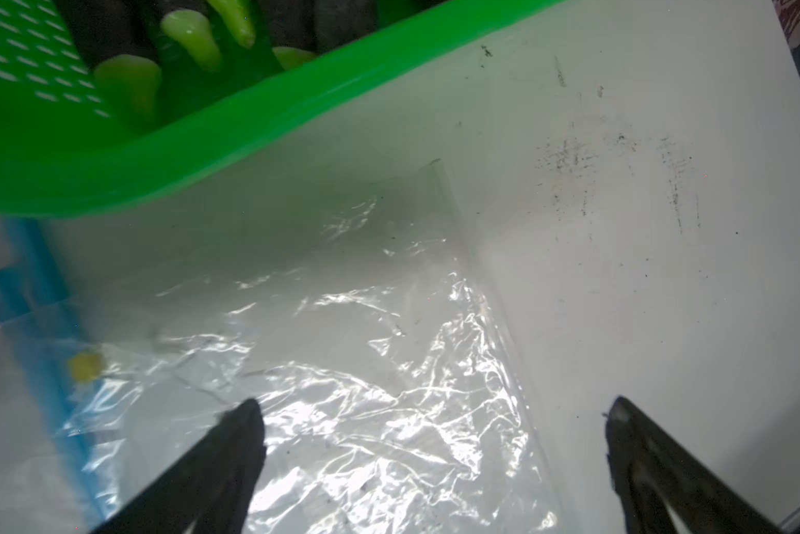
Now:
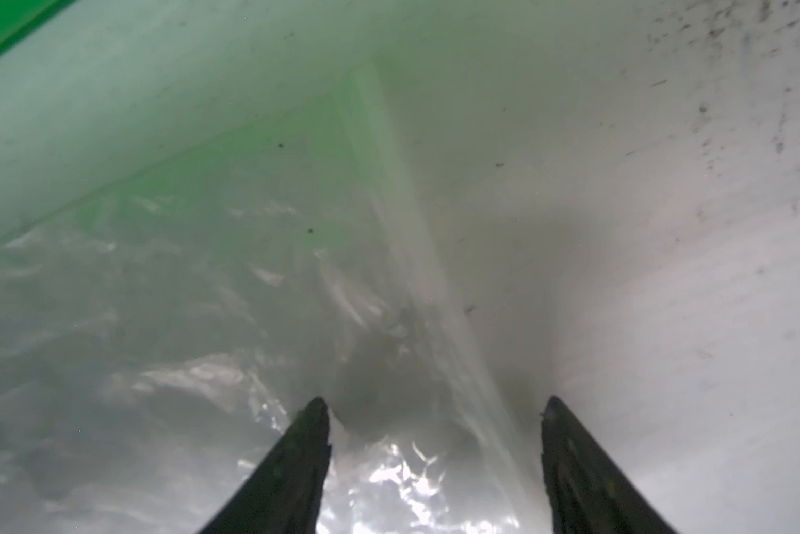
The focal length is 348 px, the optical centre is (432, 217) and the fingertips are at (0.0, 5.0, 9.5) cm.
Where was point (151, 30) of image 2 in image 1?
[325, 140]
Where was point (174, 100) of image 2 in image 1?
[333, 172]
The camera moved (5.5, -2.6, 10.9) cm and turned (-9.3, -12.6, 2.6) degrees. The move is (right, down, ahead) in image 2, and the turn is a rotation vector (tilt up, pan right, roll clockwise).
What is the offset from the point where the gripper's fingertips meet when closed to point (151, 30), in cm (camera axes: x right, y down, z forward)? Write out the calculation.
Match in image 1: (325, 140)
Lens distortion: small
Corrected for the turn = (325, 140) rotated by (9.3, 12.6, -2.6) degrees = (397, 86)
Parallax in x = 397 - 151 = 246 px
Pixels from centre = 397 - 432 = -35 px
Depth = (focal length × move right - pixels from centre × move ahead) / parallax = (348 × 5.5 - (-35) × 10.9) / 246 = (1914 - (-381.5)) / 246 = 2295.5 / 246 = 9.3 cm
Right of the camera ≈ -7.5 cm
Down from the camera ≈ -4.7 cm
From the fingertips = (right, down, depth) - fingertips = (-7.5, -4.7, 9.3) - (0.0, 5.0, 9.5) = (-7.5, -9.7, -0.2) cm
Would the fingertips close on that exact spot? no
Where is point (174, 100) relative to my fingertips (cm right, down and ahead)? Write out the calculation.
Match in image 1: (333, 172)
Lens distortion: small
Corrected for the turn = (333, 172) rotated by (9.3, 12.6, -2.6) degrees = (407, 118)
Parallax in x = 407 - 174 = 233 px
Pixels from centre = 407 - 432 = -25 px
Depth = (focal length × move right - pixels from centre × move ahead) / parallax = (348 × 5.5 - (-25) × 10.9) / 233 = (1914 - (-272.5)) / 233 = 2186.5 / 233 = 9.4 cm
Right of the camera ≈ -7.0 cm
Down from the camera ≈ -2.9 cm
From the fingertips = (right, down, depth) - fingertips = (-7.0, -2.9, 9.4) - (0.0, 5.0, 9.5) = (-7.0, -7.9, -0.1) cm
Would the fingertips close on that exact spot? no
